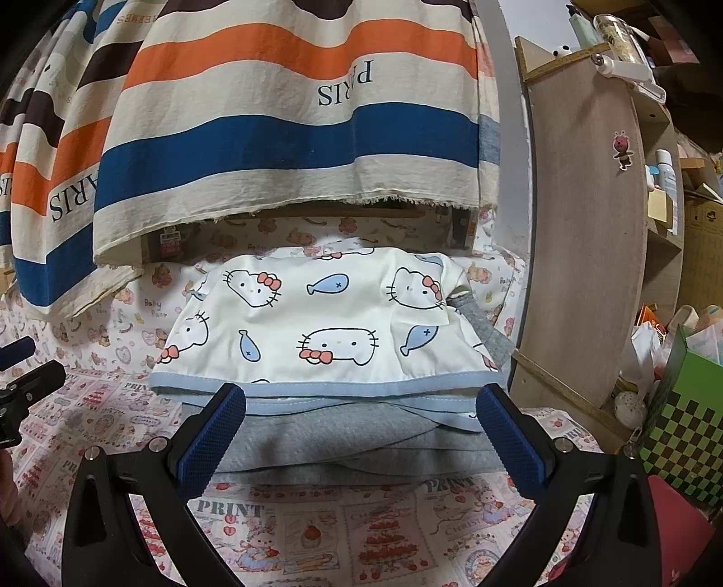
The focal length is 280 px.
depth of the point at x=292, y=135 28.4 cm
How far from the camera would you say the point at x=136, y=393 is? 25.3 cm
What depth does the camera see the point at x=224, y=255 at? 32.3 cm
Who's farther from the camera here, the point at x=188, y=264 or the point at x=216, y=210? the point at x=188, y=264
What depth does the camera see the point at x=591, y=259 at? 26.5 cm
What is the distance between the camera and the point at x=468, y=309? 23.4 cm
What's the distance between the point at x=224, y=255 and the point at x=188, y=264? 5.2 cm
